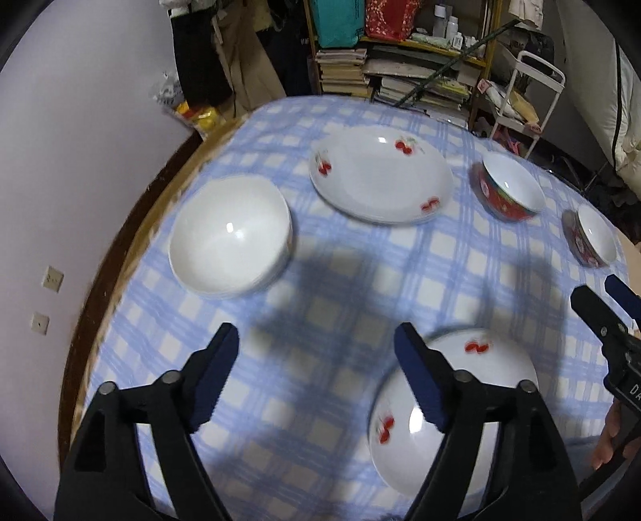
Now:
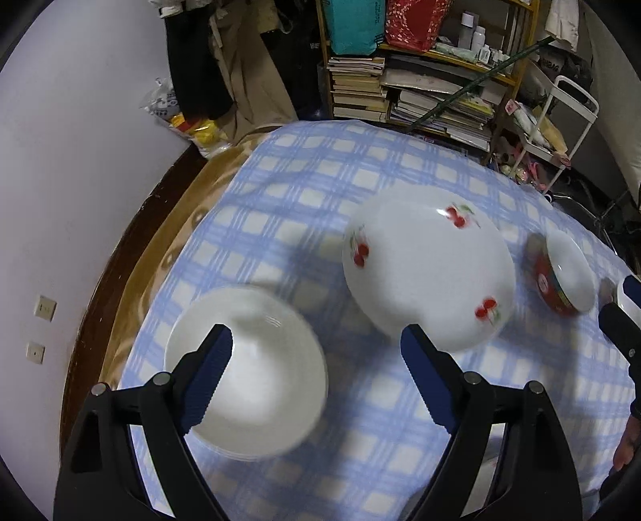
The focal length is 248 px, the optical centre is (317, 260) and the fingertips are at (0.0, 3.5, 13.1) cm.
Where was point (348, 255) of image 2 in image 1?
[313, 167]
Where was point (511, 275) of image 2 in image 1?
[452, 181]
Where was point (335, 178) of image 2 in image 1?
[310, 128]
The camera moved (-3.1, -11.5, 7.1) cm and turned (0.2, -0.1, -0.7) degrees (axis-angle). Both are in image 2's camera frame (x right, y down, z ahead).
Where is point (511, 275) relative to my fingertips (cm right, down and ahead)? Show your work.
In image 1: (452, 181)
Lens distortion: too large to triangulate
Estimated depth ≈ 20.3 cm
Right of the camera ≈ 20.6 cm
Down from the camera ≈ 1.6 cm
From the fingertips = (right, down, depth) - fingertips = (20.6, 1.6, 20.3) - (0.0, 3.5, 13.1) = (20.6, -1.9, 7.2) cm
Between the fingers? no
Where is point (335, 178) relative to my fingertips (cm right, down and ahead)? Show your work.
In image 1: (310, 128)
Lens distortion: too large to triangulate
Estimated depth ≈ 30.1 cm
Right of the camera ≈ 2.3 cm
Down from the camera ≈ -10.5 cm
From the fingertips = (right, down, depth) - fingertips = (2.3, -10.5, 30.1) - (0.0, 3.5, 13.1) = (2.3, -14.0, 17.0) cm
Between the fingers? no
